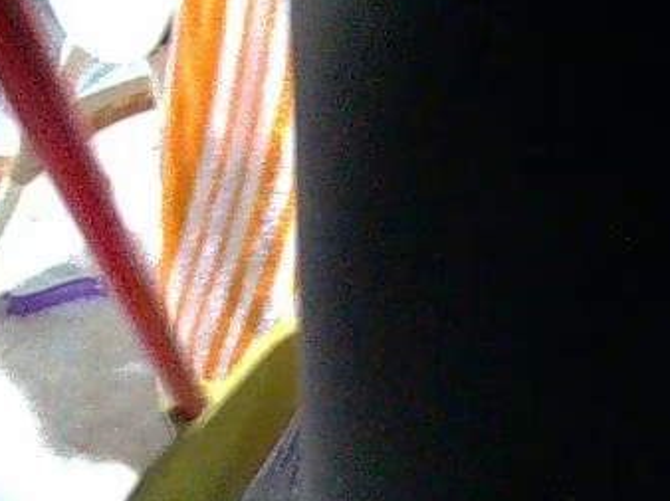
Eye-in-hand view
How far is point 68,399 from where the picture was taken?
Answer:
44.0 inches
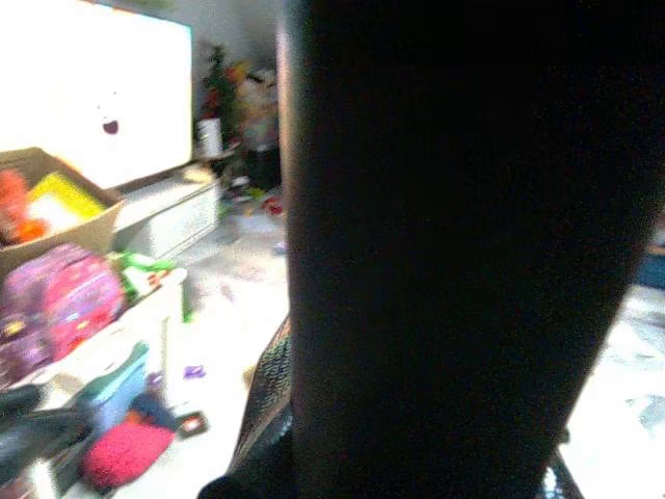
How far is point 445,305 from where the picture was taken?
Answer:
2.4 inches
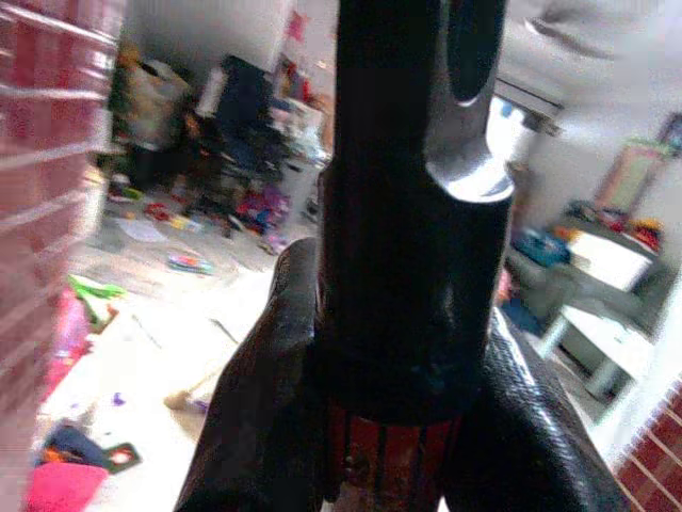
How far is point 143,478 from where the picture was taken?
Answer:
40.9 inches
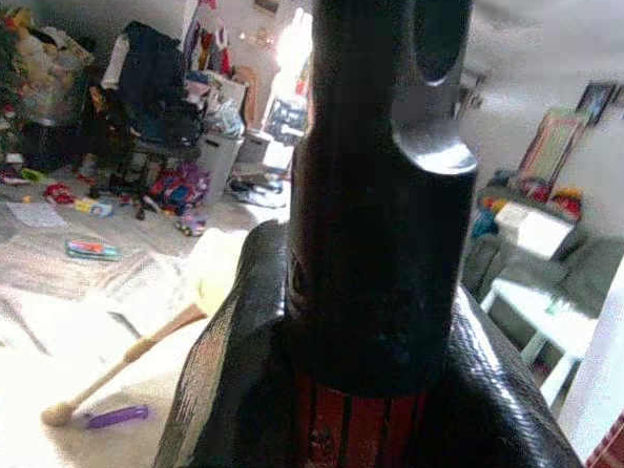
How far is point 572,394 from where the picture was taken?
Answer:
32.5 inches
